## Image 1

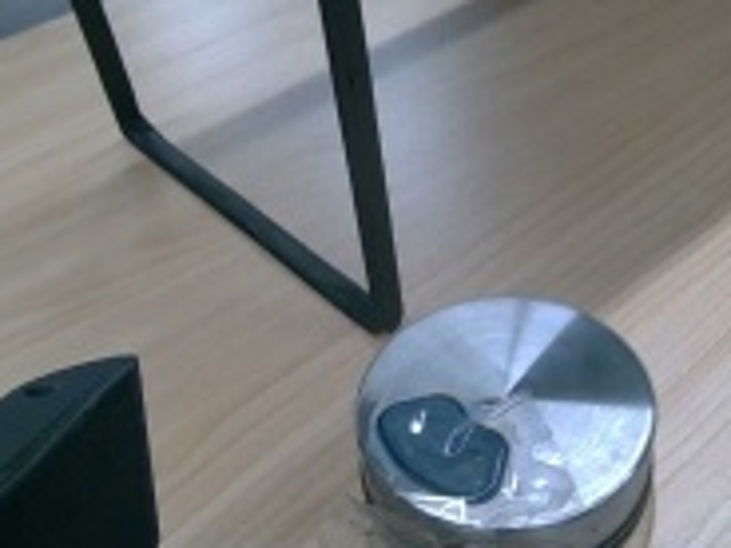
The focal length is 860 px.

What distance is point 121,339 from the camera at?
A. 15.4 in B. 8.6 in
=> A
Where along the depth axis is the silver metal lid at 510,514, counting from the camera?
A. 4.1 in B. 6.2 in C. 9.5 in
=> B
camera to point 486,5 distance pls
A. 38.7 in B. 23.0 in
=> B
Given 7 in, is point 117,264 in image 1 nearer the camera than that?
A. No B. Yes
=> A
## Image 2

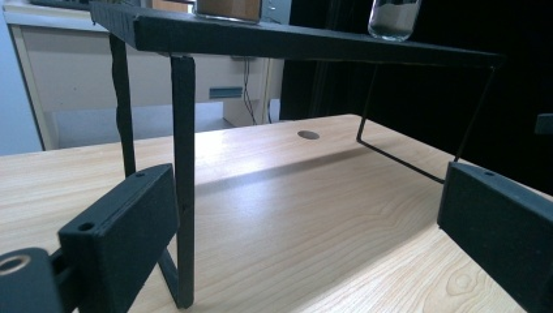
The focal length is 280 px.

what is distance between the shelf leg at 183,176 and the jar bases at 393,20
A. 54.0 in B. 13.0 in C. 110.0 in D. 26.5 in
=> B
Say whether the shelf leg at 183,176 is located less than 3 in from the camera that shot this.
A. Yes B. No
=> B
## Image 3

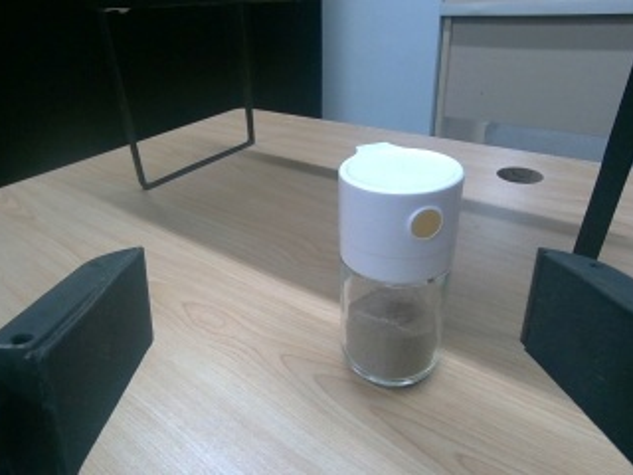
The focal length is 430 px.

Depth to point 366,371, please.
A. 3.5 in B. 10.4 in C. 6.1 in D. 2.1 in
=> B
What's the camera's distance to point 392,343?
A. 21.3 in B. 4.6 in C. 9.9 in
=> C
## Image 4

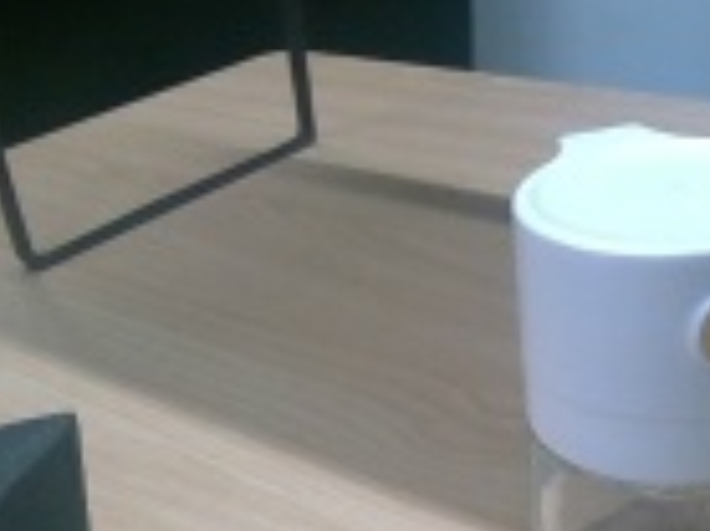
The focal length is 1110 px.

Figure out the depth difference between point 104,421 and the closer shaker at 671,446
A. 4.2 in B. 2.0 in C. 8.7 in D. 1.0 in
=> C
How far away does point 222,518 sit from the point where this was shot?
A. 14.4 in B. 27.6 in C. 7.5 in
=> A
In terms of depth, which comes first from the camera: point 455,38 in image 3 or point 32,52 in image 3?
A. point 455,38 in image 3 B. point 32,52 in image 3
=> B
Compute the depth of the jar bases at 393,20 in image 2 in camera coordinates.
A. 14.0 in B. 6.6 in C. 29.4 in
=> A
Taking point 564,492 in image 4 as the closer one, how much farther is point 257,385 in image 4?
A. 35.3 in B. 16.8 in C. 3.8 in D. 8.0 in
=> D
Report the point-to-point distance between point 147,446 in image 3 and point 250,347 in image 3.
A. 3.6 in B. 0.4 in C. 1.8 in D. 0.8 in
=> A
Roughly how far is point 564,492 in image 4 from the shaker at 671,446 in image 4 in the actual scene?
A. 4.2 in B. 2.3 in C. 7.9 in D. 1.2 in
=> D
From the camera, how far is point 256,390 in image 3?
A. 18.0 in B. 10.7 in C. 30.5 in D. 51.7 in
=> B
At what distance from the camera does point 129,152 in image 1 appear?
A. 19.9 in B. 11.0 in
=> A
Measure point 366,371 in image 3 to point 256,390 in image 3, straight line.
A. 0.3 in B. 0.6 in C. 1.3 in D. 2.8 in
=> D
